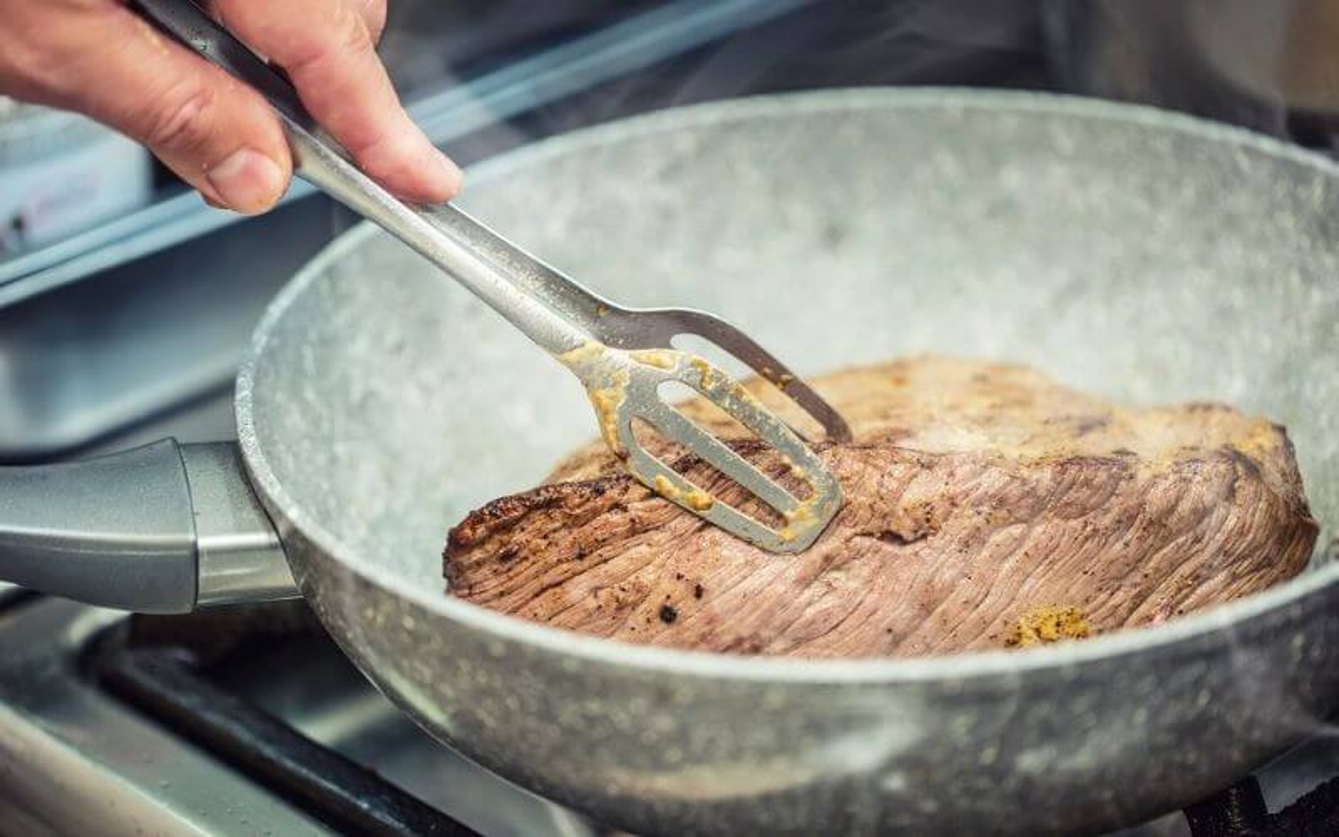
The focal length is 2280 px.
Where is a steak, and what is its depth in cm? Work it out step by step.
Position in the image: (914, 524)
Edges: (446, 564), (1296, 491)
Size in pixels = √((1296 − 446)² + (564 − 491)²) = 853 px
Real size ≈ 19.0 cm
Distance from the camera = focal length × real size ÷ size in pixels = 2280 × 19.0 ÷ 853 = 50.8 cm
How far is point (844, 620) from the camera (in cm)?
49.3
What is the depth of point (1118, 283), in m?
0.660
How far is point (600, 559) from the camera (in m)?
0.505
